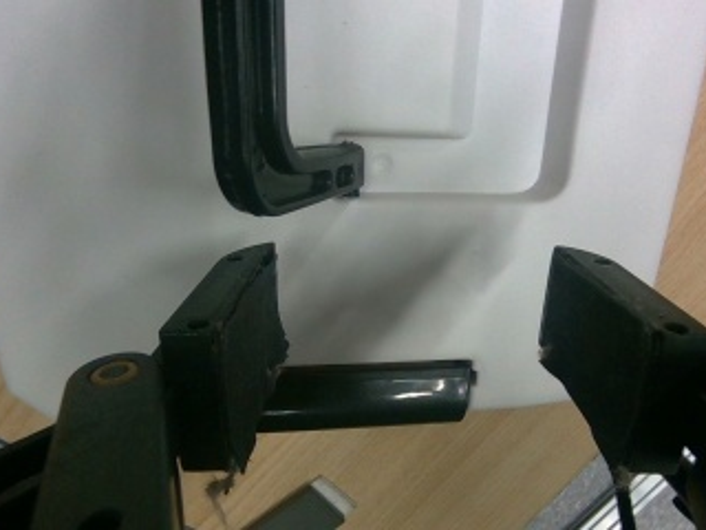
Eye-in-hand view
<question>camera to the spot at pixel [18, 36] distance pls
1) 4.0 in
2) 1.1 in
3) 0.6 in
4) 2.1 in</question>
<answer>1)</answer>
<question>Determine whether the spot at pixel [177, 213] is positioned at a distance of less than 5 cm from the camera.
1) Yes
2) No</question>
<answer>2)</answer>
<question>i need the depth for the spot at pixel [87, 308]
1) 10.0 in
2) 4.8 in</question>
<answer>2)</answer>
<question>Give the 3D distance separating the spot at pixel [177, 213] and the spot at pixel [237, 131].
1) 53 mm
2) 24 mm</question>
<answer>1)</answer>
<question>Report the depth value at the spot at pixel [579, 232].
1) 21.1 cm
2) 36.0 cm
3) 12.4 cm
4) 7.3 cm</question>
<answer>3)</answer>
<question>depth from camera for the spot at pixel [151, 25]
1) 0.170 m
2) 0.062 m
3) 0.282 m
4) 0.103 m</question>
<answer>4)</answer>
